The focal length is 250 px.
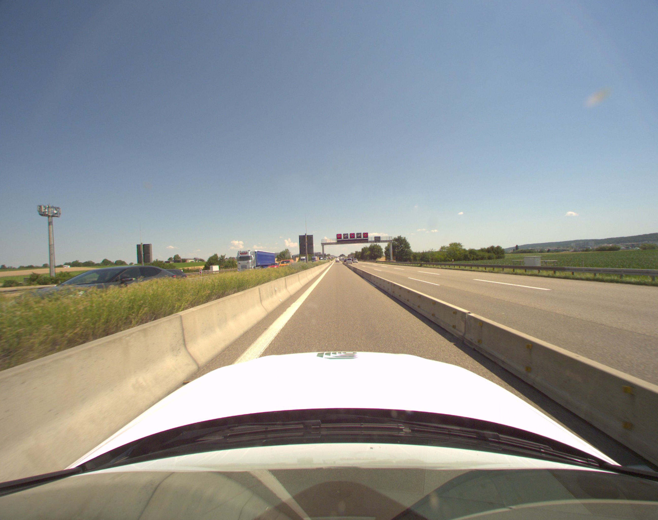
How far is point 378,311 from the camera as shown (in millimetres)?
7187

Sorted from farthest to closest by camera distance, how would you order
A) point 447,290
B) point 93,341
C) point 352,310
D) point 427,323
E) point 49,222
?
point 49,222
point 447,290
point 352,310
point 427,323
point 93,341

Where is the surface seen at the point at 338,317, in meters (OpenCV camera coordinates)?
(0.14, 1.57, 6.63)

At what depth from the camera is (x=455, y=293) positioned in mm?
10571

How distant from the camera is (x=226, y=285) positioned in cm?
669

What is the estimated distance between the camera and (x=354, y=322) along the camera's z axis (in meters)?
6.03

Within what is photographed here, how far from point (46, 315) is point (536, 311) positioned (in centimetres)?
978

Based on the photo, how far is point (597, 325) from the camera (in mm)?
5367

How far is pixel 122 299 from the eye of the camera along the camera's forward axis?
3.81 m

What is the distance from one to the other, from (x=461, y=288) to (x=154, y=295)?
40.3 ft

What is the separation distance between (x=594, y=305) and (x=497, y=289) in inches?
158

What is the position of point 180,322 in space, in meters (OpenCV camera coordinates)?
(-2.15, 0.88, 3.45)

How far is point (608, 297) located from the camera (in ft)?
28.5

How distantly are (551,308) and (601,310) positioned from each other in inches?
42.9

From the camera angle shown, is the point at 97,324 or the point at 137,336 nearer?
the point at 137,336

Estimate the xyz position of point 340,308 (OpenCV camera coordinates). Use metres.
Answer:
(0.22, 1.54, 7.74)

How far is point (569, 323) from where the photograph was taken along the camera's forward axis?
551 cm

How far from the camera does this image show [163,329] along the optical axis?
313 centimetres

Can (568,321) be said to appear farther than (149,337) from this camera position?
Yes

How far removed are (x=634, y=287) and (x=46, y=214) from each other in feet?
408

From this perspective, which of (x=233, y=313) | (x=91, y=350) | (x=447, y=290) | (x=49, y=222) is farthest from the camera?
(x=49, y=222)

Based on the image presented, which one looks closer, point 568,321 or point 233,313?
point 233,313

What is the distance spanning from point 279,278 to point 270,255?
45524 millimetres
